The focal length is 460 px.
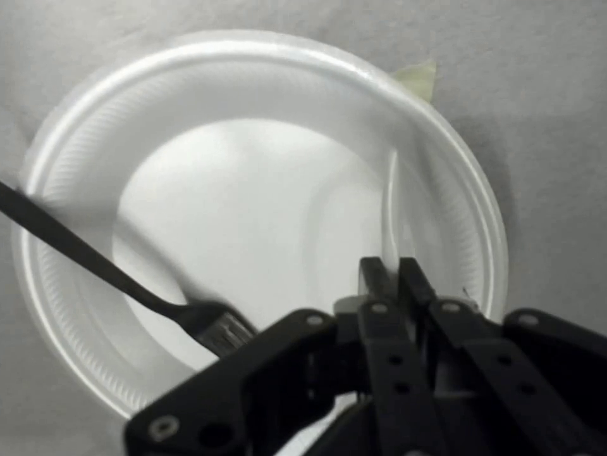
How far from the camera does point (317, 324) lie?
4.66 inches

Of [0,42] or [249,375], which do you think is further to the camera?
[0,42]

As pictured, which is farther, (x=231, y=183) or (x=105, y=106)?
(x=231, y=183)

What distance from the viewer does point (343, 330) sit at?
4.97 inches

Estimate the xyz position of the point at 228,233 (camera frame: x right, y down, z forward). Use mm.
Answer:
(-37, 3, 229)

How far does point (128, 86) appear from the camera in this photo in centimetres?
18.3

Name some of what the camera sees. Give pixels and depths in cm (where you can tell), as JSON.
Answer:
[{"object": "yellowish scrap", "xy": [419, 81], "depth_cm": 19.7}, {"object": "white spoon", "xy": [389, 208]}, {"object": "black fork", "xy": [64, 240], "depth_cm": 20.6}]

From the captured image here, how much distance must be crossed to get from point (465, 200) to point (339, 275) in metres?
0.08

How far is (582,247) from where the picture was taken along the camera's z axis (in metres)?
0.22

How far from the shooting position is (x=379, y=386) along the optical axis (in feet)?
0.29

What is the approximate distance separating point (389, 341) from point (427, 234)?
7.9cm

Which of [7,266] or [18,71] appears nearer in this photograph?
[18,71]

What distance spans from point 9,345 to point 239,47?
0.22 m

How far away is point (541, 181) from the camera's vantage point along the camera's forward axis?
211 mm

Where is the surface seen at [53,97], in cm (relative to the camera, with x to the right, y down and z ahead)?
(-11.3, -5.9, 20.8)

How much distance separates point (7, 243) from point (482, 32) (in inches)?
9.77

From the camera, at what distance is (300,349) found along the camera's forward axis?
110 millimetres

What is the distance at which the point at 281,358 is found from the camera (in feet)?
0.34
